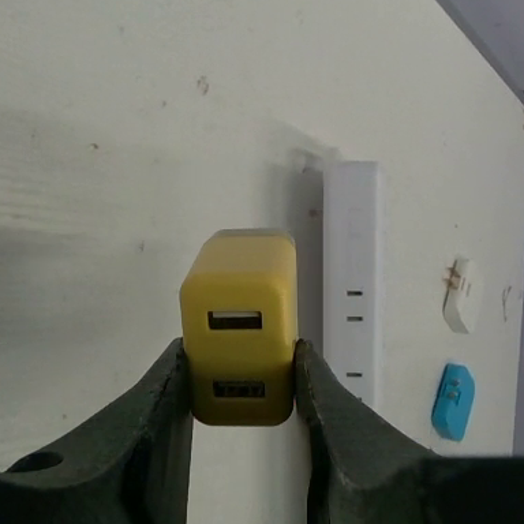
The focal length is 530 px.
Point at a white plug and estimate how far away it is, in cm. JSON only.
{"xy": [464, 283], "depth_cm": 50.4}
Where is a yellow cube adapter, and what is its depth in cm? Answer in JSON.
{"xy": [239, 326], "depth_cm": 12.3}
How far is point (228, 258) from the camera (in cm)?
13.0
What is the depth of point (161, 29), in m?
0.23
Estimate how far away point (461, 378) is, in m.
0.50
